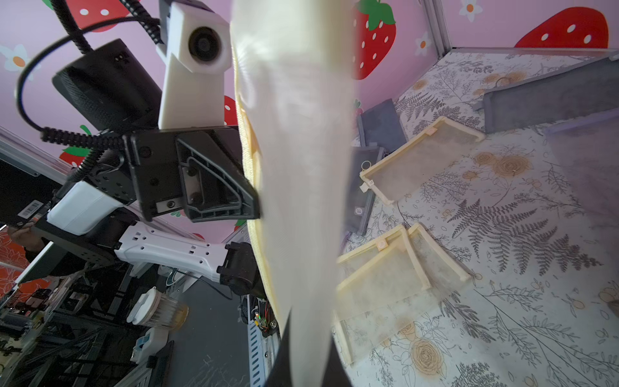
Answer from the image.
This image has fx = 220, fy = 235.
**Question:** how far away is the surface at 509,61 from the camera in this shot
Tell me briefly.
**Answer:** Approximately 48.2 centimeters.

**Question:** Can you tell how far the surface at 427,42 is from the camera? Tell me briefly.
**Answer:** Looks like 66.7 centimeters.

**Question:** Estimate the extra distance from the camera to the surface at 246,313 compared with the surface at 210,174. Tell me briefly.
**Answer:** The surface at 246,313 sits 38.5 centimeters further back.

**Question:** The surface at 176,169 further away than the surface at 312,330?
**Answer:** yes

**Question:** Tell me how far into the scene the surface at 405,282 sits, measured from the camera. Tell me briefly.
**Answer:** That's 36.0 centimeters.

